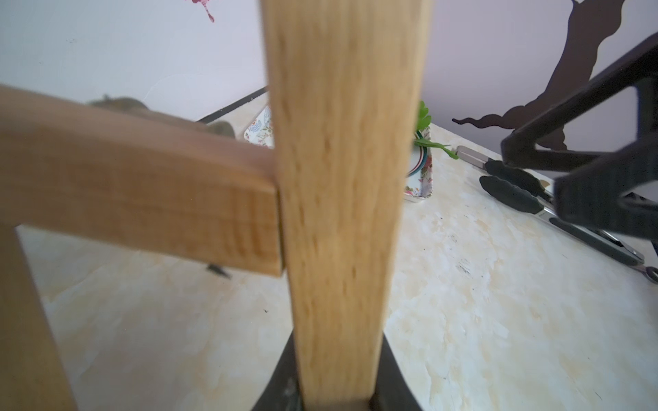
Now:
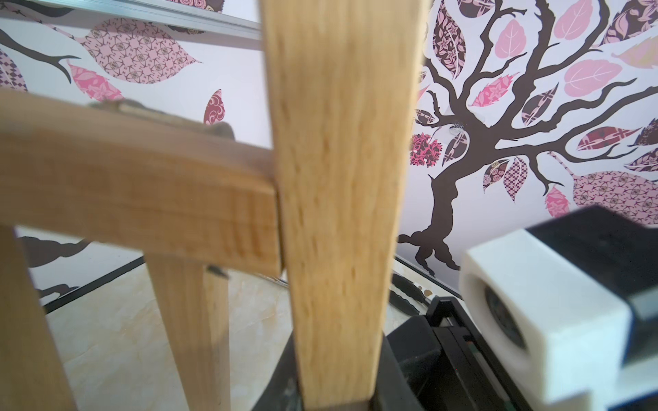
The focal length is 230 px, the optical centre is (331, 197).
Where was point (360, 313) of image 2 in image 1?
moved
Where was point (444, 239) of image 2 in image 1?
hidden
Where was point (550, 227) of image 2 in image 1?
moved
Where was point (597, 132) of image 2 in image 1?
out of view
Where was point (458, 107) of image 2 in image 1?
out of view
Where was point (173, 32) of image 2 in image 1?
out of view
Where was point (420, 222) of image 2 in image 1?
[525, 91]
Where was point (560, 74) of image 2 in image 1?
out of view
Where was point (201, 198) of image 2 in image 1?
moved
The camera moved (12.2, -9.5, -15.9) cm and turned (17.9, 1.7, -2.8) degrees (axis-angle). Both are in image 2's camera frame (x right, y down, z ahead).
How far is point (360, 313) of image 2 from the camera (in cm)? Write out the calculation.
In image 1: it moved, so can't triangulate
Depth by eye ≈ 5.3 cm
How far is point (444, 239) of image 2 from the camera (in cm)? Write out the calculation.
In image 1: hidden, so can't triangulate
Depth by eye ≈ 64.9 cm
